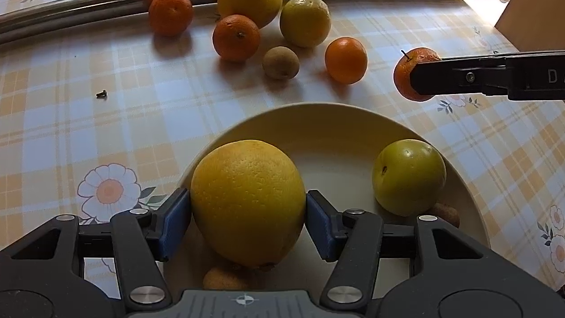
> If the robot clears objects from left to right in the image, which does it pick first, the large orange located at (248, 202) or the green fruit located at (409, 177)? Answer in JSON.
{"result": "the large orange"}
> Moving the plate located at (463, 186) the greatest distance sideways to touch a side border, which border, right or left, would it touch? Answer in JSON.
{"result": "left"}
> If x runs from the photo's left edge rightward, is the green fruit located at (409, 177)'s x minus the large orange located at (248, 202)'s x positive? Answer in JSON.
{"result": "yes"}
